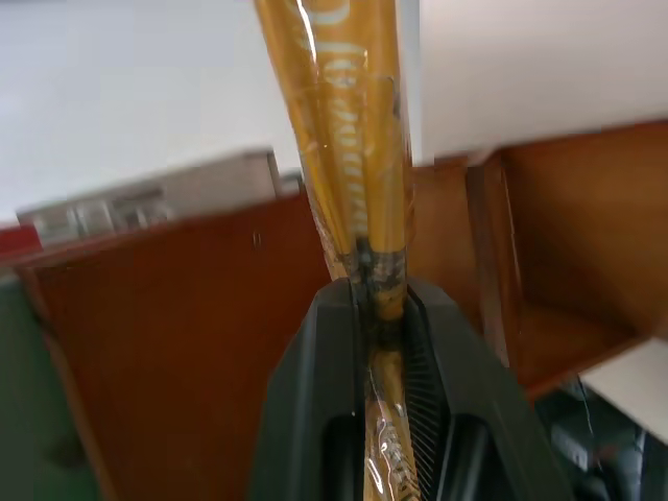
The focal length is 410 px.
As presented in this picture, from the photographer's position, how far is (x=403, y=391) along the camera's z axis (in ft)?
0.290

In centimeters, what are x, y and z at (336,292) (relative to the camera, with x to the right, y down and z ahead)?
(0.1, 0.8, 7.7)

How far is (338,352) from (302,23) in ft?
0.179

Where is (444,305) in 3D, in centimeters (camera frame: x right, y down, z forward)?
(2.0, 1.0, 7.6)

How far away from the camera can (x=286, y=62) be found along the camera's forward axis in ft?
0.228

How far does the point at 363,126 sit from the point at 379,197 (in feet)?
0.042

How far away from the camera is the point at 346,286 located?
0.261 feet

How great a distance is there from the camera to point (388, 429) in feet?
0.309

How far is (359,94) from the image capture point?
70mm

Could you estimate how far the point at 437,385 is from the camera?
2.48 inches

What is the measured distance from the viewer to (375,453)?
0.320 feet

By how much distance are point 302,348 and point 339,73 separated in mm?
46

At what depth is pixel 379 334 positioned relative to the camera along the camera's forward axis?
3.33 inches

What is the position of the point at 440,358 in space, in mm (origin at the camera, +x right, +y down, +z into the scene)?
(17, 17, 66)

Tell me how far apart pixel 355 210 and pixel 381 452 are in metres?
0.059

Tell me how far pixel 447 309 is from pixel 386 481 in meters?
0.051

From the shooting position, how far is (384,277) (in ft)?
0.260
